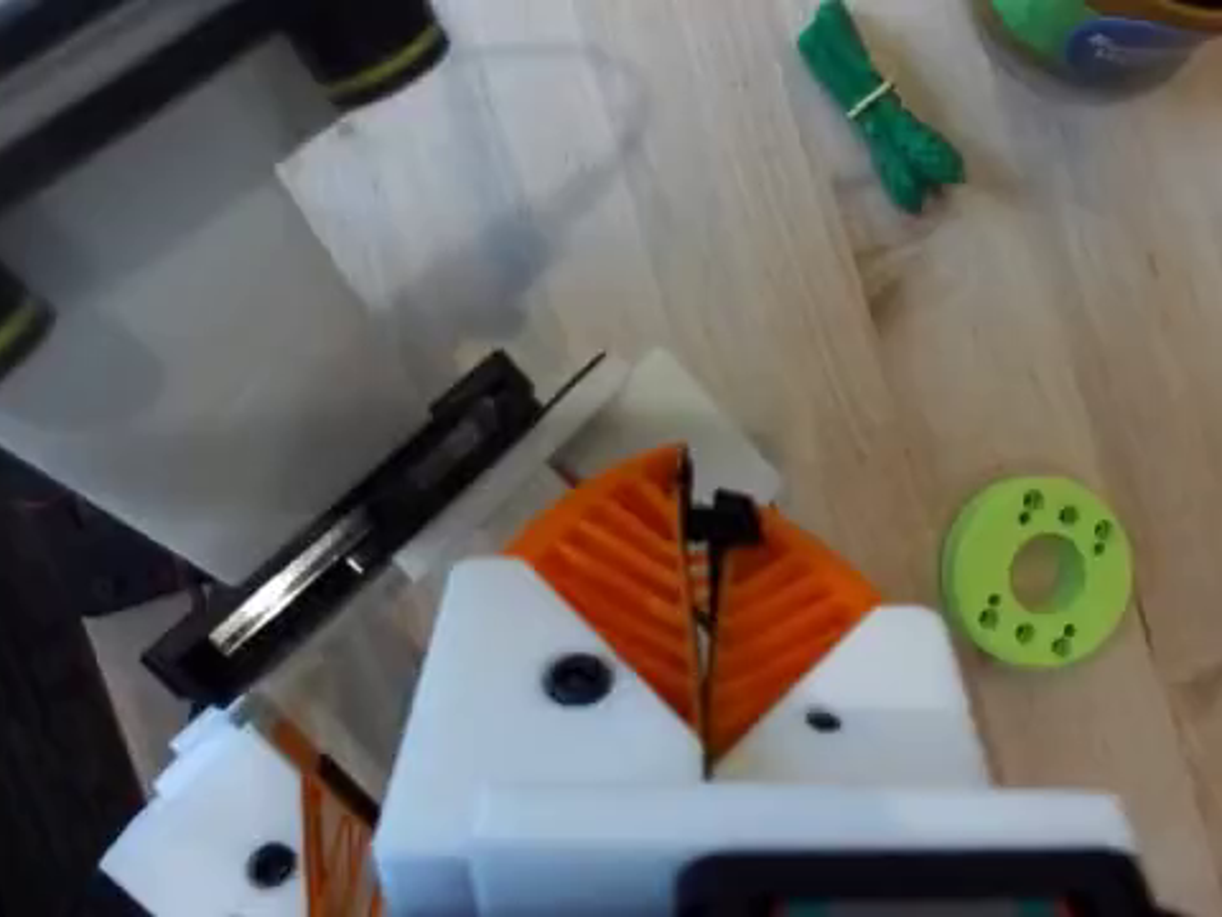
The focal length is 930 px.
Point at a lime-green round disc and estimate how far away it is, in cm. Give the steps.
Location: (1047, 635)
Endpoints: (940, 571), (1131, 571)
Size in pixels = 1131 − 940 = 191 px
Actual size ≈ 9.1 cm
Depth = focal length × actual size ÷ size in pixels = 930 × 9.1 ÷ 191 = 44.3 cm
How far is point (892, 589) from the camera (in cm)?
43.2
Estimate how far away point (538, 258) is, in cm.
40.6
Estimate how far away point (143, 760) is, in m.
0.380
